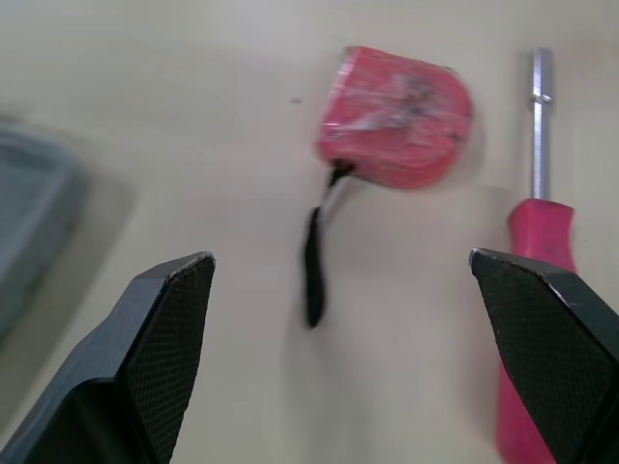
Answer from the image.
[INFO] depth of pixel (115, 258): 13.5 cm
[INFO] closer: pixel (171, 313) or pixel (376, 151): Pixel (171, 313)
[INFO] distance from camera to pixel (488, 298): 9.3 cm
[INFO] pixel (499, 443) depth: 10.4 cm
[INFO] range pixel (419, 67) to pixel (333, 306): 10.7 cm
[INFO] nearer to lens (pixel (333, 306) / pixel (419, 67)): Pixel (333, 306)
